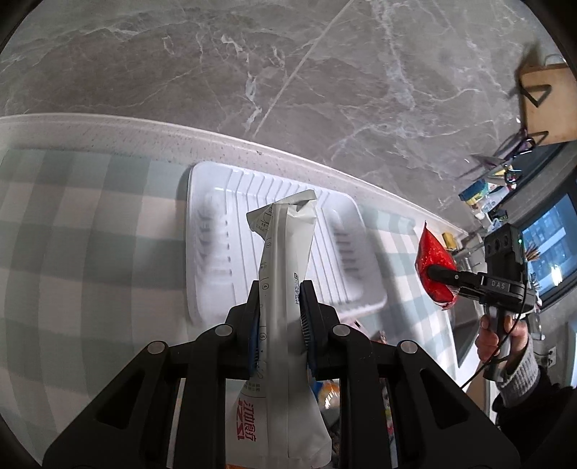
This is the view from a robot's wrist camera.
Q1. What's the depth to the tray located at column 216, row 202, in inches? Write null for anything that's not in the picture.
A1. Around 10.4 in

